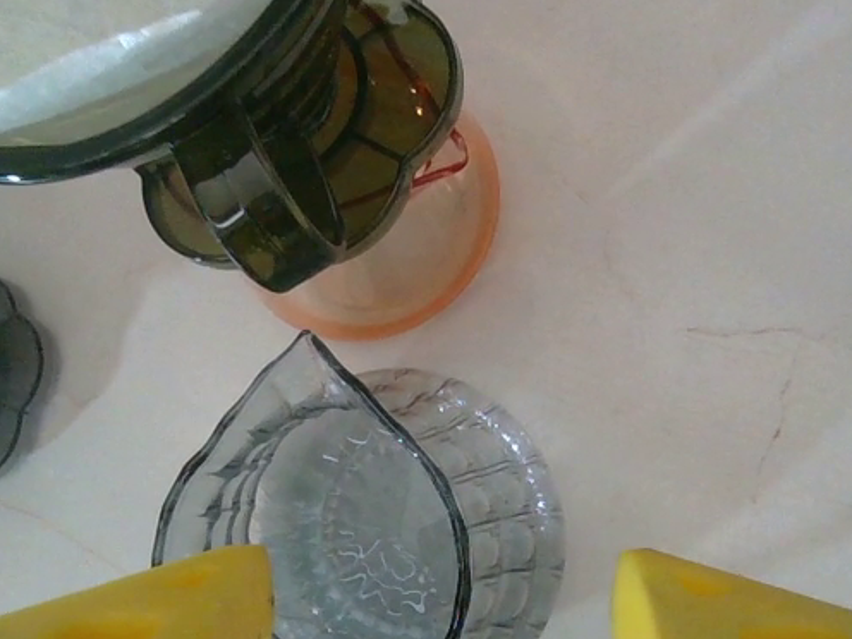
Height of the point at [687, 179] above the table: 0.0 cm
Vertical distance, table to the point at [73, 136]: 16.6 cm
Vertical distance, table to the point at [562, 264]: 0.0 cm
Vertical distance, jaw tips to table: 14.5 cm
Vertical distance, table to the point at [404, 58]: 9.3 cm
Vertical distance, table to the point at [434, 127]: 9.1 cm
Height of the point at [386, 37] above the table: 9.4 cm
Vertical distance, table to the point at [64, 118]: 16.8 cm
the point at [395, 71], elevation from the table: 9.3 cm
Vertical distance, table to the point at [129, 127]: 16.4 cm
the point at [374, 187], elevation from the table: 9.0 cm
